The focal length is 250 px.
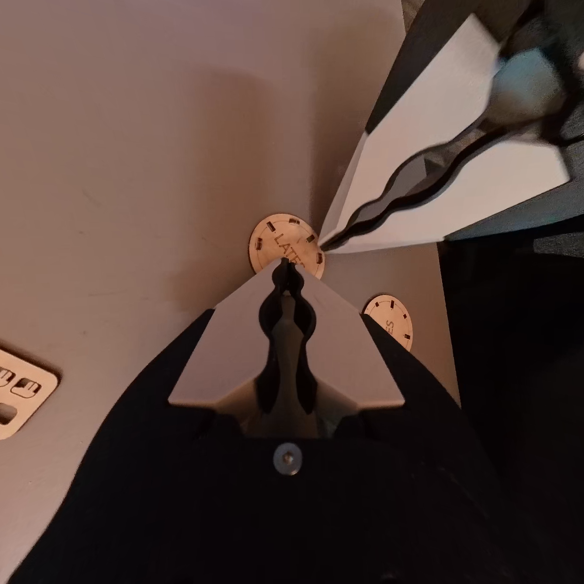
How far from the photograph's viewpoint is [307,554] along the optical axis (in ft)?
0.128

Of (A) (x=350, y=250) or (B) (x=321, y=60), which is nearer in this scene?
(A) (x=350, y=250)

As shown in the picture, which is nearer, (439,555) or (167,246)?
(439,555)

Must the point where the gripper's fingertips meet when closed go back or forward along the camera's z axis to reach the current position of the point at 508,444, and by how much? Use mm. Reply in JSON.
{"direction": "forward", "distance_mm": 24}

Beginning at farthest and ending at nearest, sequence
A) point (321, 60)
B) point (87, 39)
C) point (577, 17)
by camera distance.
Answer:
point (321, 60) → point (87, 39) → point (577, 17)

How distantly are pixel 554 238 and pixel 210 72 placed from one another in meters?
0.351

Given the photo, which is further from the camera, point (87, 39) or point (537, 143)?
point (87, 39)

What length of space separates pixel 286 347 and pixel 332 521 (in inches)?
4.15

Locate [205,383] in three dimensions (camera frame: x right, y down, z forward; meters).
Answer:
(-0.024, 0.026, 0.069)

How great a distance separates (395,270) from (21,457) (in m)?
0.229

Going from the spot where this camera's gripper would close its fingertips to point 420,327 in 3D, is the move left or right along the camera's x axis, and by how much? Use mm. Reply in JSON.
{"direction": "right", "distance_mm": 108}

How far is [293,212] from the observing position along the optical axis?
0.534ft

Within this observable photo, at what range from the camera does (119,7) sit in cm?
13.0

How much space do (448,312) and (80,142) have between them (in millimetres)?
299

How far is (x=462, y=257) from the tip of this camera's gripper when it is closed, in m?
0.232

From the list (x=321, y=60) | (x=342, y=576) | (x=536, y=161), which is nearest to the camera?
(x=342, y=576)

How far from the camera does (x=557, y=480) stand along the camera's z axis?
0.154 metres

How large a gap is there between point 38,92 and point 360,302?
202 millimetres

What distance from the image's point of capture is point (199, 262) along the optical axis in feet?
0.429

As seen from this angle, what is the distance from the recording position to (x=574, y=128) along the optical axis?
0.246ft

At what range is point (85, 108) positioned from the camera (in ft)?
0.382

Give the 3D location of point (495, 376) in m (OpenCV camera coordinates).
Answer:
(0.164, 0.068, 0.197)

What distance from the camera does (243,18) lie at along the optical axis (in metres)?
0.166

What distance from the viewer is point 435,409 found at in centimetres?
6.3

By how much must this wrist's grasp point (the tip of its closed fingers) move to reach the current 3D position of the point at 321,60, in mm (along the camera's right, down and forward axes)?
(23, -170, 42)

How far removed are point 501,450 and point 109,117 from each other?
321mm

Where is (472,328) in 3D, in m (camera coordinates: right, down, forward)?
(0.165, 0.033, 0.223)
